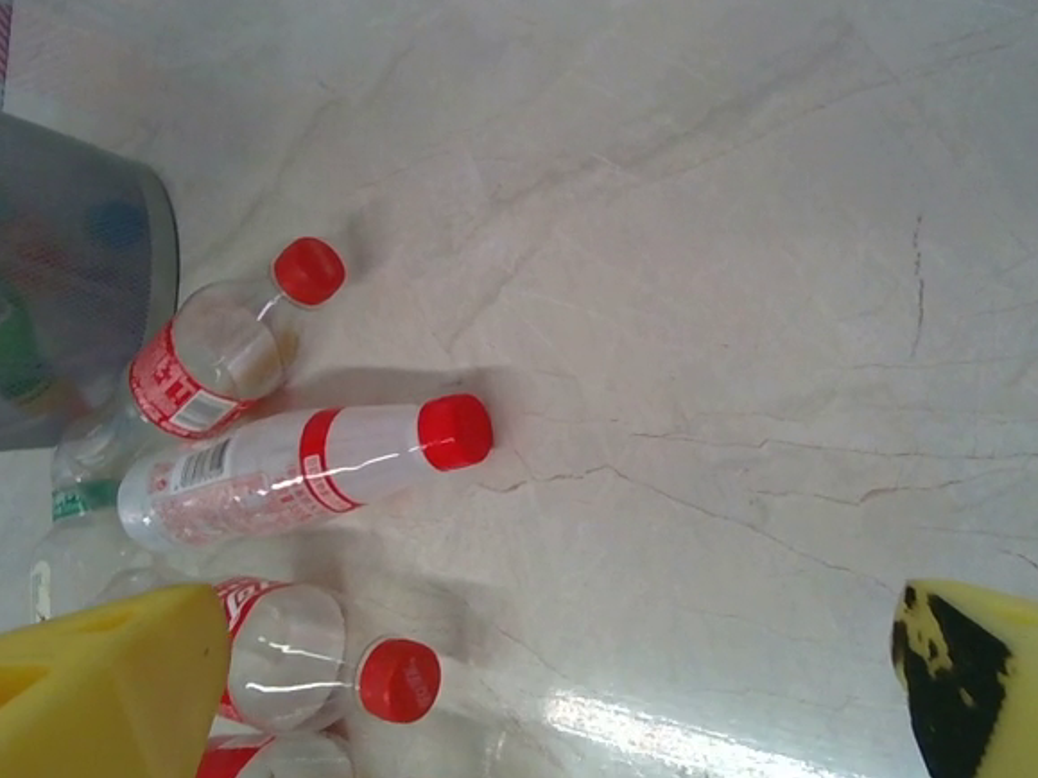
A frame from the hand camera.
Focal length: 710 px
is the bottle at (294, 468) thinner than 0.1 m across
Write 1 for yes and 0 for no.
1
